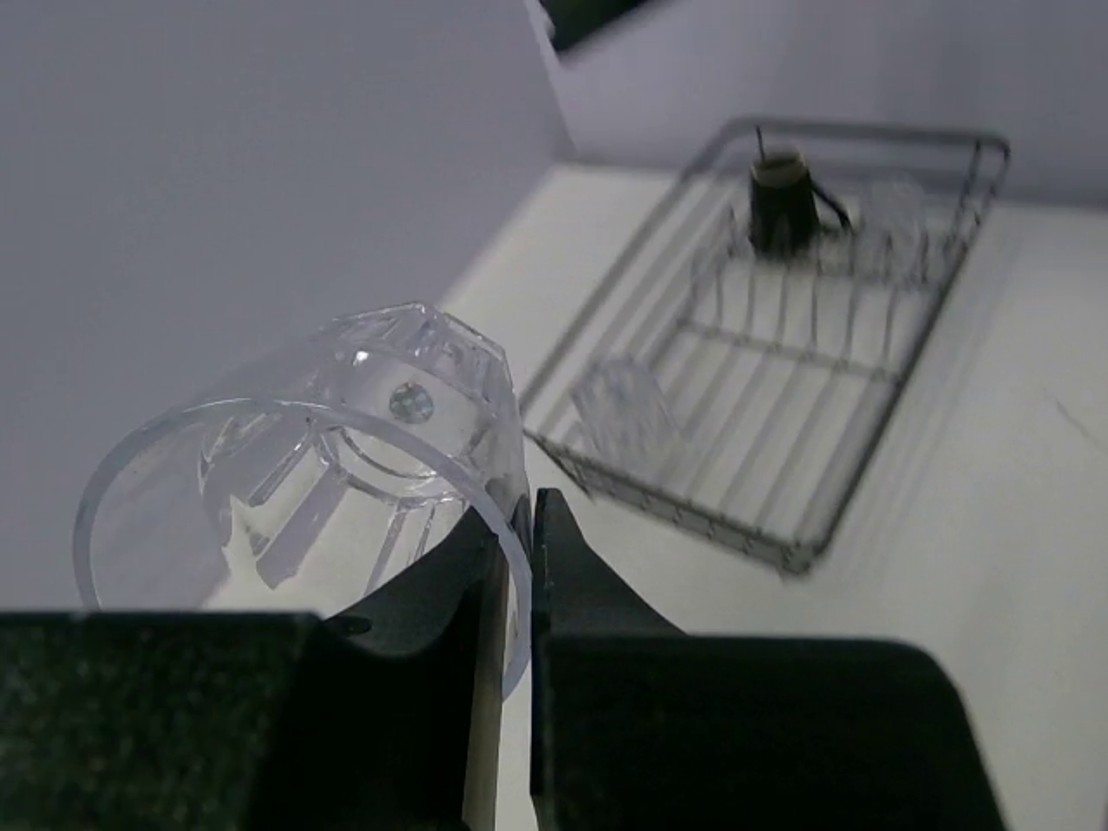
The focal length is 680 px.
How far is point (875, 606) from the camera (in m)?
0.473
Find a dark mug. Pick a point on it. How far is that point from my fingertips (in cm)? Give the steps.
Where the fingertips would meet: pixel (524, 500), depth ≈ 14.9 cm
Dark mug: pixel (783, 189), depth ≈ 61.8 cm
Forward = object depth − fingertip depth = 61.8 − 14.9 = 46.9 cm
Right of the fingertips ≈ 21.8 cm
Down from the fingertips ≈ -22.9 cm
Distance = √(forward² + right² + down²) = √(46.9² + 21.8² + (-22.9)²) = 56.6 cm
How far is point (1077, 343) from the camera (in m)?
0.539
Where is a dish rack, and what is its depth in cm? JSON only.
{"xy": [779, 362], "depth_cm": 61.9}
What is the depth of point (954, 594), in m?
0.461
